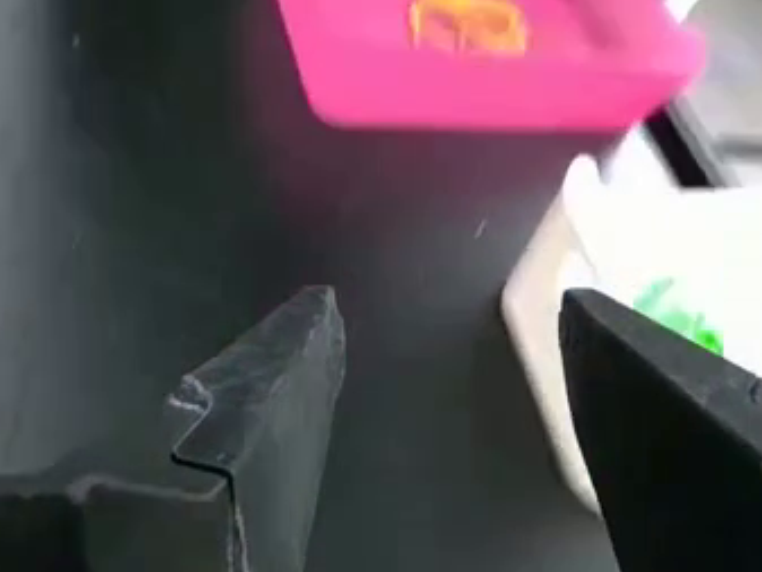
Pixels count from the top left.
- How far off is the pink basket seen at x=455, y=80 from whoever took this picture, in cm?
= 40.1
